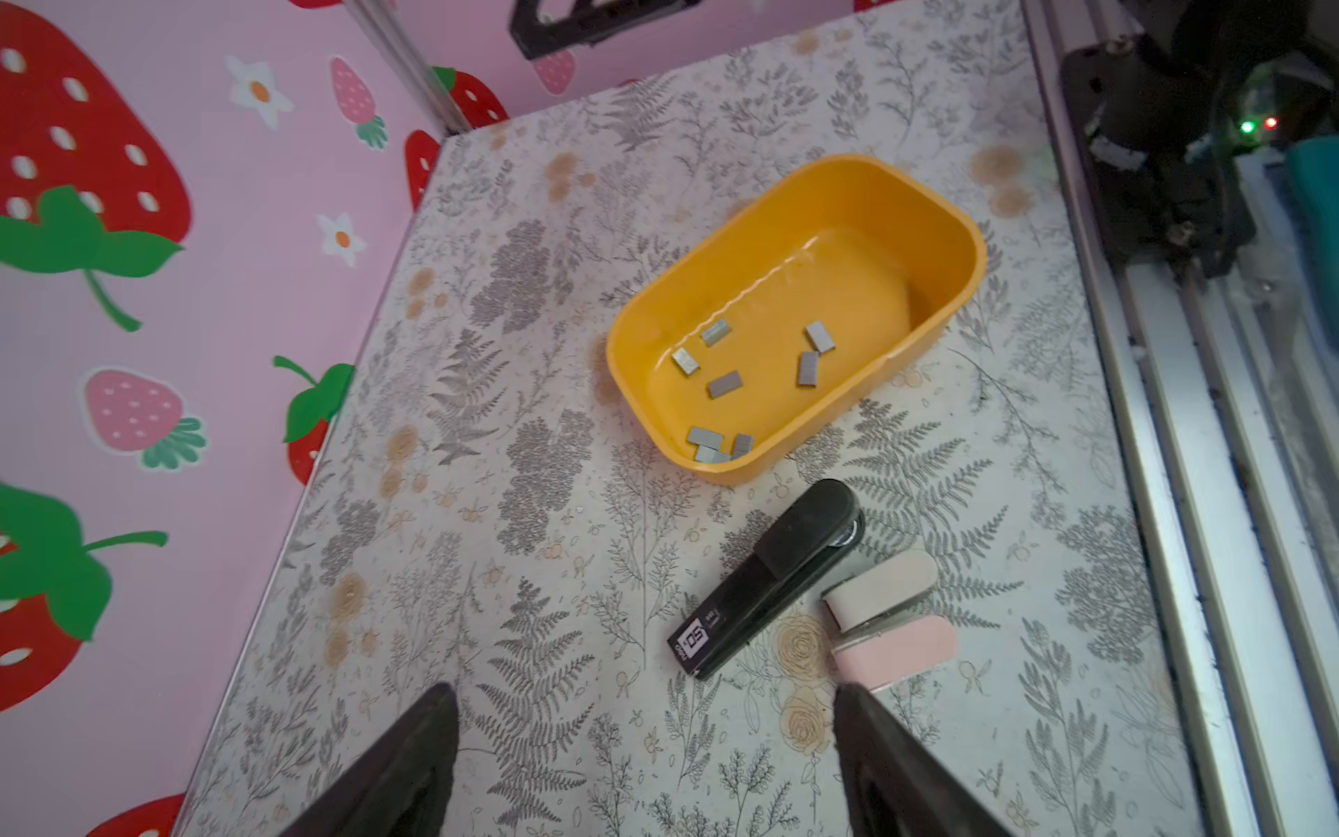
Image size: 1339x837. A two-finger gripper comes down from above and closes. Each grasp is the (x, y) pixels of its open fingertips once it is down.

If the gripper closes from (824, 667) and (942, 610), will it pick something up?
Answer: No

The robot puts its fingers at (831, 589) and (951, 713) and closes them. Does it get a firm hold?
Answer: No

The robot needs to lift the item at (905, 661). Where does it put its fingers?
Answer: [[814, 670], [967, 632]]

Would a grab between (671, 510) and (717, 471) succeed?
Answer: No

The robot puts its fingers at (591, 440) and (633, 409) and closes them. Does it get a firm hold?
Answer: No

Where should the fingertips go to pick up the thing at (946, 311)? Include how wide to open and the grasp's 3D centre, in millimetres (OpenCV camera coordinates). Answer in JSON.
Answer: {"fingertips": [[868, 343], [934, 391]], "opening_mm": 52, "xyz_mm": [166, -44, 311]}

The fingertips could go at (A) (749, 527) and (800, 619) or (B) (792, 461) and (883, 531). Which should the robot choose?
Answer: A

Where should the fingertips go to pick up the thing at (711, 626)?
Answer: [[743, 544], [797, 612]]

